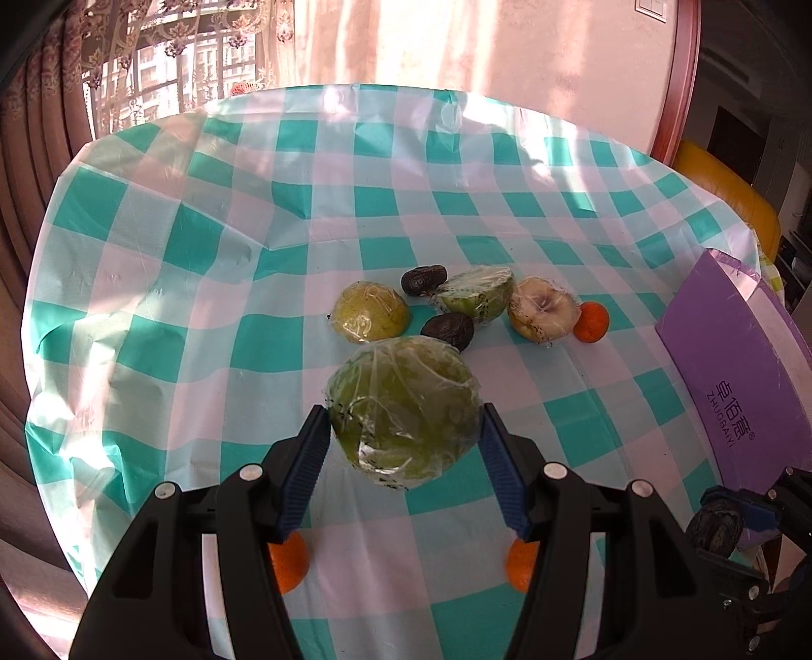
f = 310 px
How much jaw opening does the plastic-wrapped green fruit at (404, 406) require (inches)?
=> Roughly 2.1 in.
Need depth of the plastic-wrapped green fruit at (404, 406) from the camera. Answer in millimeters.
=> About 96 mm from the camera.
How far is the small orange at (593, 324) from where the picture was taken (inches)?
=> Approximately 9.2 in.
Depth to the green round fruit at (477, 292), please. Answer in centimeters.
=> About 22.2 cm.
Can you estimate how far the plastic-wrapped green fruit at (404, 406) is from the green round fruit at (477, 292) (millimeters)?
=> Straight line: 147 mm.
